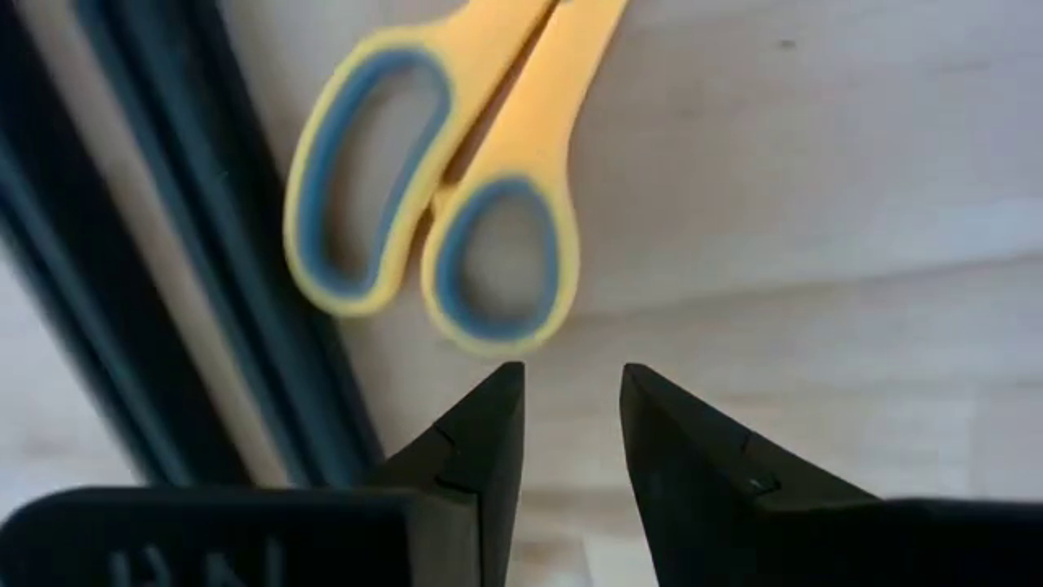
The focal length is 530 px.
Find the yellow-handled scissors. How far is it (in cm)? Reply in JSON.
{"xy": [468, 46], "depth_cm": 10.8}
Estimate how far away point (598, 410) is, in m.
0.148
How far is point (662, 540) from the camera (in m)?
0.083
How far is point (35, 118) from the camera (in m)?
0.134
